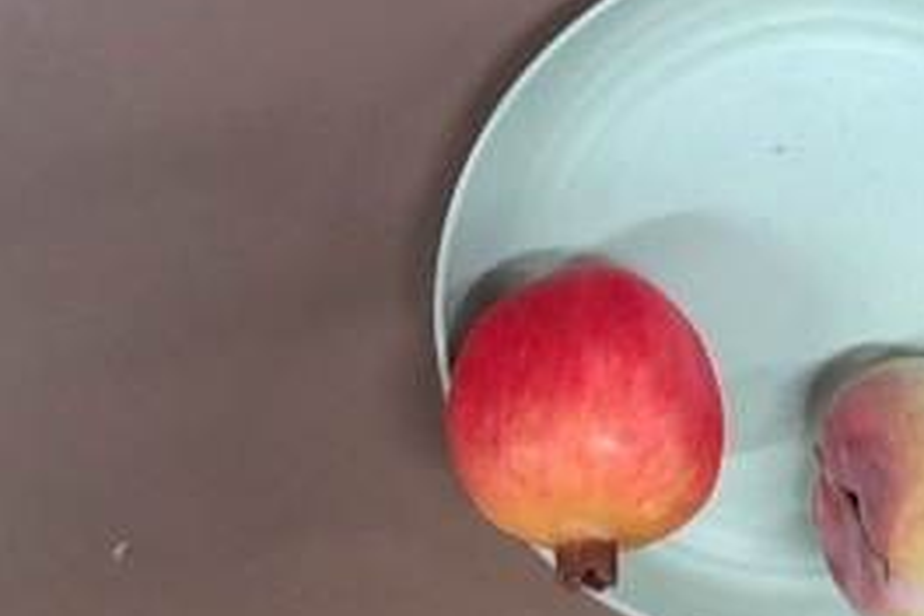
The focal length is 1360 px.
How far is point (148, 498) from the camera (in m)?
0.438
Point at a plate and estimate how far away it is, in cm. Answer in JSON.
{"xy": [918, 138], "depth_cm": 38.3}
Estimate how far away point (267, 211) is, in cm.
40.5
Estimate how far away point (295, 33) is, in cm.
38.8
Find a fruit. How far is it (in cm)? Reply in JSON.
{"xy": [586, 411], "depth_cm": 34.9}
